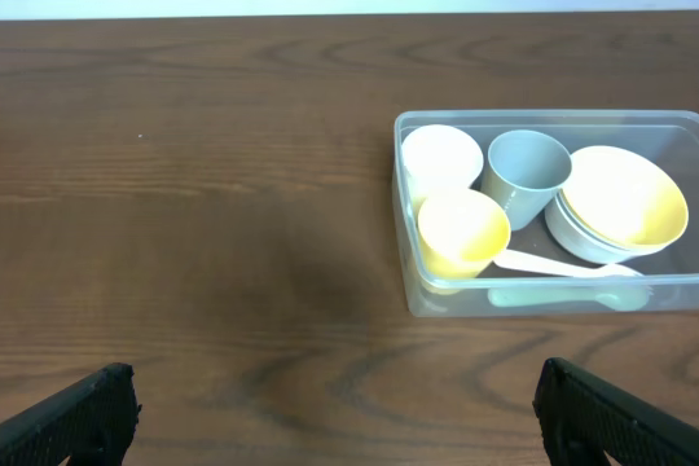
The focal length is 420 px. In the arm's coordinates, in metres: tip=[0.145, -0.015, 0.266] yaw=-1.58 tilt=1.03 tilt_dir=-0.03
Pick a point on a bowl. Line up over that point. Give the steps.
Bowl: at (623, 194)
Going straight down, the gripper lands: below the picture
Error right in the picture ≈ 0.307 m
Error up in the picture ≈ 0.243 m
Picture right, in the arm's axes = (cos(yaw), sin(yaw)) = (cos(-1.58), sin(-1.58)) = (-0.009, -1.000)
Picture up, in the arm's axes = (-sin(yaw), cos(yaw)) = (1.000, -0.009)
Move = error right × picture right + error up × picture up = 0.307 × (-0.009, -1.000) + 0.243 × (1.000, -0.009) = (0.240, -0.309) m
Goal = tip + move = (0.145, -0.015) + (0.240, -0.309) = (0.385, -0.324) m
Distance to move = √(0.240² + (-0.309)²) = 0.391 m
Lined up already (within 0.02 m)? 0.391 ≥ 0.02, so no
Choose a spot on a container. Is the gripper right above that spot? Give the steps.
Container: at (689, 280)
Going straight down, the gripper lands: below the picture
Error right in the picture ≈ 0.303 m
Error up in the picture ≈ 0.133 m
Picture right, in the arm's axes = (cos(yaw), sin(yaw)) = (cos(-1.58), sin(-1.58)) = (-0.009, -1.000)
Picture up, in the arm's axes = (-sin(yaw), cos(yaw)) = (1.000, -0.009)
Move = error right × picture right + error up × picture up = 0.303 × (-0.009, -1.000) + 0.133 × (1.000, -0.009) = (0.130, -0.304) m
Goal = tip + move = (0.145, -0.015) + (0.130, -0.304) = (0.275, -0.319) m
Distance to move = √(0.130² + (-0.304)²) = 0.331 m
Lined up (within 0.02 m)? 0.331 ≥ 0.02, so no
